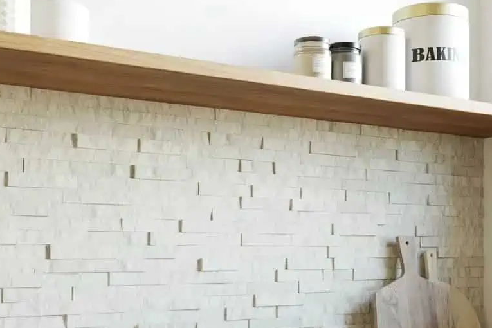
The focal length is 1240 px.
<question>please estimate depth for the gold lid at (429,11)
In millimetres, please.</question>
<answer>2525 mm.</answer>
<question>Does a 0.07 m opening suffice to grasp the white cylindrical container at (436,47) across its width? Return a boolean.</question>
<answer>False</answer>
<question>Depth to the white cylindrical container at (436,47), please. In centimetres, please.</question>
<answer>252.1 cm.</answer>
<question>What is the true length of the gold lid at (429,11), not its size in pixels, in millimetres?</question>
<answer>151 mm.</answer>
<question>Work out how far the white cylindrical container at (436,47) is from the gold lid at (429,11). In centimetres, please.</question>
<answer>7.7 cm.</answer>
